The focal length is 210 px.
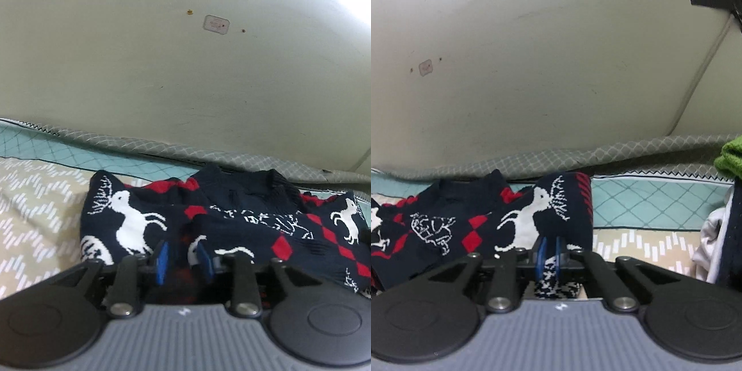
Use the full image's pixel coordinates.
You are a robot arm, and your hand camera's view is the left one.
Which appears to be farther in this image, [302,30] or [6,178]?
[302,30]

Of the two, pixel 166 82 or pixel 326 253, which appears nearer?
pixel 326 253

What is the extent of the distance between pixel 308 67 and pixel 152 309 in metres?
0.378

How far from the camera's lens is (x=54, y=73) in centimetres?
25.7

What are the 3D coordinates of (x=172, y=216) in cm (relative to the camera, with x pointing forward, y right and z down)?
(18.8, -1.1, 2.7)

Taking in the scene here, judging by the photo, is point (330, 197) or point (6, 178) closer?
point (6, 178)

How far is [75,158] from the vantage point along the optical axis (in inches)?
10.47

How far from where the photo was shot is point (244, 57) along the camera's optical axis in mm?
265

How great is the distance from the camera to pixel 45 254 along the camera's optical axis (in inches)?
5.71

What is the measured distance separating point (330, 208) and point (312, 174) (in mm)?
111

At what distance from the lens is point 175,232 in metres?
0.172

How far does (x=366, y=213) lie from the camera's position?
0.315 meters

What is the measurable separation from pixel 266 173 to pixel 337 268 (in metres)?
0.188

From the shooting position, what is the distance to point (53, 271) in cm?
13.6

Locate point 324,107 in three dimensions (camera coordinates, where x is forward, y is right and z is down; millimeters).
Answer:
(306, 249, -144)

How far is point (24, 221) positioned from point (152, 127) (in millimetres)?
231

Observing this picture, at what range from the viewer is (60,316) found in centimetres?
4.9

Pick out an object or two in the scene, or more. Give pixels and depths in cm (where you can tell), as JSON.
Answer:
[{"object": "cream wall", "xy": [179, 85], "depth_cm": 29.0}, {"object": "small navy sweater", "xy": [250, 217]}, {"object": "beige zigzag cover", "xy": [8, 217], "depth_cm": 16.1}]
